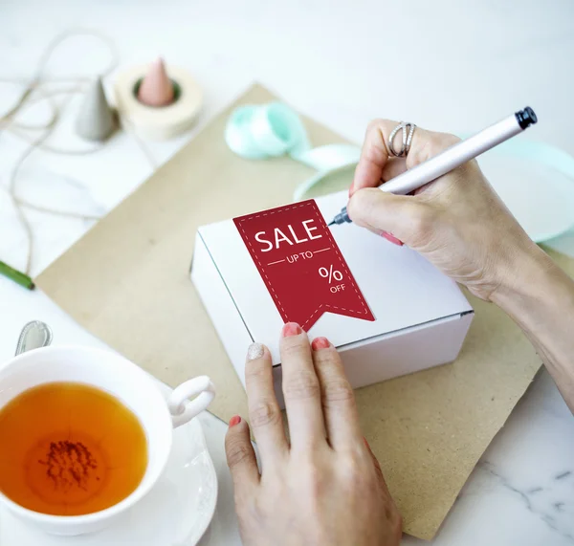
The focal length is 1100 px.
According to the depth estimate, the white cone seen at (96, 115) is 74.9 cm from the camera.
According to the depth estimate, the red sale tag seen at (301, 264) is 65.4 cm from the camera.
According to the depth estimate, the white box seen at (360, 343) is 63.7 cm from the camera.
